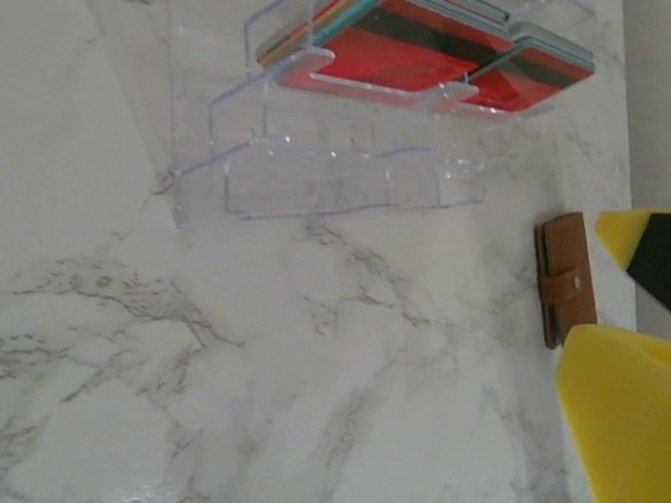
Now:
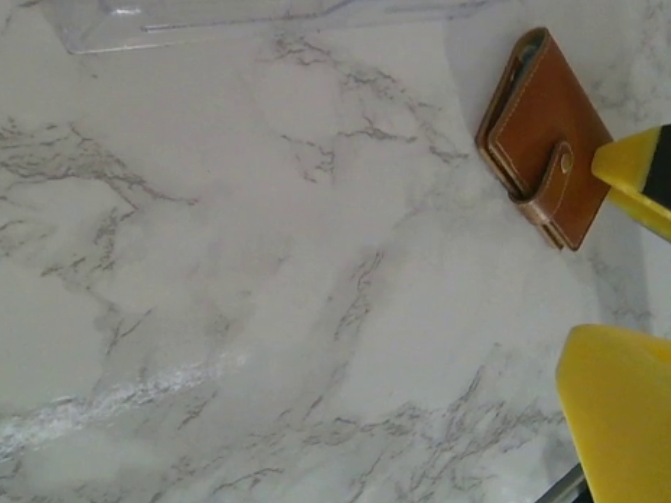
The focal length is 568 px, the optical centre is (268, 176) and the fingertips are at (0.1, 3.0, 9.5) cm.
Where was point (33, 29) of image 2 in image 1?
[159, 210]
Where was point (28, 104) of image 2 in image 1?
[148, 263]
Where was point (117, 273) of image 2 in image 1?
[185, 397]
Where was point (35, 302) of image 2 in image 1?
[129, 415]
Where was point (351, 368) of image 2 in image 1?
[336, 494]
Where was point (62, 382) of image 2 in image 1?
[136, 484]
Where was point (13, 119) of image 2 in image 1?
[137, 273]
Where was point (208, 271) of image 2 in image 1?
[245, 400]
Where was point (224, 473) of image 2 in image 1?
out of view
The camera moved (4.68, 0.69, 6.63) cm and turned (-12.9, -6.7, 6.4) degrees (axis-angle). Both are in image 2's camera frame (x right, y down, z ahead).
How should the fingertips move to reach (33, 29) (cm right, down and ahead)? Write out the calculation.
Match in image 1: (159, 210)
Lens distortion: small
Corrected for the turn = (159, 210) rotated by (12.9, 6.7, -6.4) degrees = (223, 90)
Shift in x = 223 - 33 = 190 px
Pixels from centre = 223 - 268 = -45 px
Depth = (focal length * move right - pixels from centre * move ahead) / shift = (568 * 4.68 - (-45) * 6.63) / 190 = (2658.24 - (-298.35)) / 190 = 2956.59 / 190 = 15.6 cm
Right of the camera = (x - centre x) * depth / focal length = (33 - 268) * 15.6 / 568 = -6.5 cm
Down from the camera = (y - centre y) * depth / focal length = (29 - 176) * 15.6 / 568 = -4.0 cm
Offset = (right, down, depth) - fingertips = (-6.5, -4.0, 15.6) - (0.1, 3.0, 9.5) = (-6.6, -7.0, 6.1) cm
Between the fingers? no
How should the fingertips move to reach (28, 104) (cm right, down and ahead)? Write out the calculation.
Match in image 1: (148, 263)
Lens distortion: small
Corrected for the turn = (148, 263) rotated by (12.9, 6.7, -6.4) degrees = (220, 143)
Shift in x = 220 - 28 = 192 px
Pixels from centre = 220 - 268 = -48 px
Depth = (focal length * move right - pixels from centre * move ahead) / shift = (568 * 4.68 - (-48) * 6.63) / 192 = (2658.24 - (-318.24)) / 192 = 2976.48 / 192 = 15.5 cm
Right of the camera = (x - centre x) * depth / focal length = (28 - 268) * 15.5 / 568 = -6.5 cm
Down from the camera = (y - centre y) * depth / focal length = (104 - 176) * 15.5 / 568 = -2.0 cm
Offset = (right, down, depth) - fingertips = (-6.5, -2.0, 15.5) - (0.1, 3.0, 9.5) = (-6.6, -5.0, 6.0) cm
Between the fingers? no
